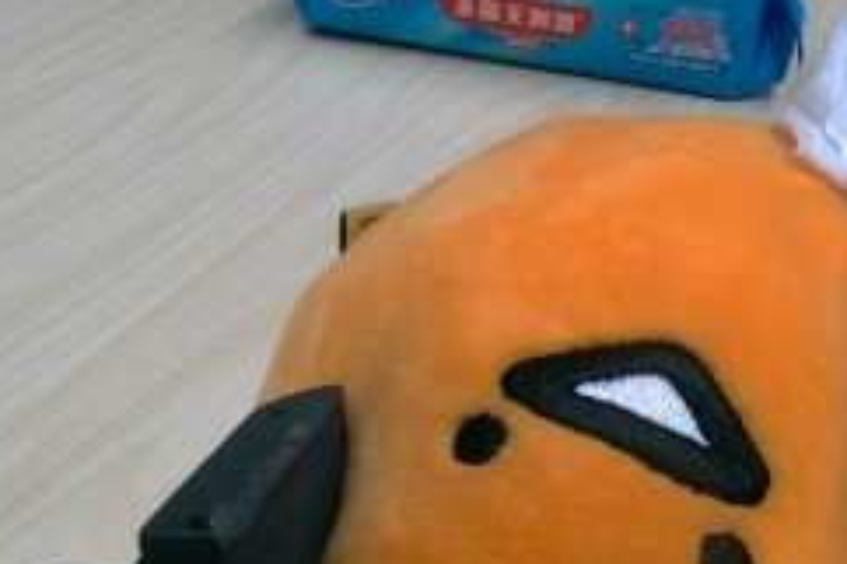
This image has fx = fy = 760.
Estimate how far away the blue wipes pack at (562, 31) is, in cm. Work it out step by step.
Actual size ~ 19.7 cm
Edge pixels: (316, 31), (799, 31)
Apparent size = 799 - 316 = 483 px
Depth = focal length * actual size / apparent size = 760 * 19.7 / 483 = 31.0 cm
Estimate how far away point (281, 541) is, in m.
0.07
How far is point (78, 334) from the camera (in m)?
0.20
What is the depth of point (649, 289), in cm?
8.4
